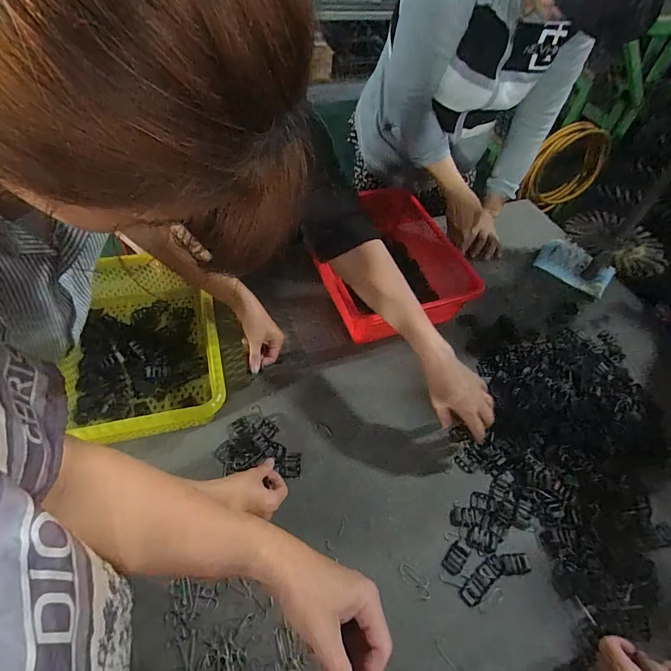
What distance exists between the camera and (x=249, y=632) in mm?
498

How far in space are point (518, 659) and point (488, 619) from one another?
51 millimetres

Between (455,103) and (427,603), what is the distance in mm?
872

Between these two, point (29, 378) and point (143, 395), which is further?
point (143, 395)

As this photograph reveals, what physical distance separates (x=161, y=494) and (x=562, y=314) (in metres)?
0.852

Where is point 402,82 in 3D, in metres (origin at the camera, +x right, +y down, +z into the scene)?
(0.139, -0.523, 0.834)

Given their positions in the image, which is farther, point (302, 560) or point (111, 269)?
point (111, 269)

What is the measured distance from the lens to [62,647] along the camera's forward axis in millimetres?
194

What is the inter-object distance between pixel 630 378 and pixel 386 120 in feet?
2.450

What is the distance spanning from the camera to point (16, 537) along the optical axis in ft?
0.632

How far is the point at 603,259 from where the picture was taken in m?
0.836

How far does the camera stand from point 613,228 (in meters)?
0.844

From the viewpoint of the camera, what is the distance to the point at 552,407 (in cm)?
70.4

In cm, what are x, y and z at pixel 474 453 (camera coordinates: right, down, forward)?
(22.9, 19.3, 66.2)

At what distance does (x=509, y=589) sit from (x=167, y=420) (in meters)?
0.527

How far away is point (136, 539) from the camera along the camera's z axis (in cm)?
30.0

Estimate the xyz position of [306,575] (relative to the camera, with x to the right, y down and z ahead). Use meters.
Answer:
(-0.024, 0.195, 0.327)

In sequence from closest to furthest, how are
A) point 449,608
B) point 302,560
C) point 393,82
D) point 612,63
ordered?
point 302,560 → point 449,608 → point 393,82 → point 612,63

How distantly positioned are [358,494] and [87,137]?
1.866 ft

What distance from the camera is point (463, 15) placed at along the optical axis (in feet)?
2.190

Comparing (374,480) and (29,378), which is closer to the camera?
(29,378)

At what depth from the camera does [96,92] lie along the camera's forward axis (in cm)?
14.8

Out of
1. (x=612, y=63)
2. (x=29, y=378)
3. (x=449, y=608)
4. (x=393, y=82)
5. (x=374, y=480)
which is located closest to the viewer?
(x=29, y=378)
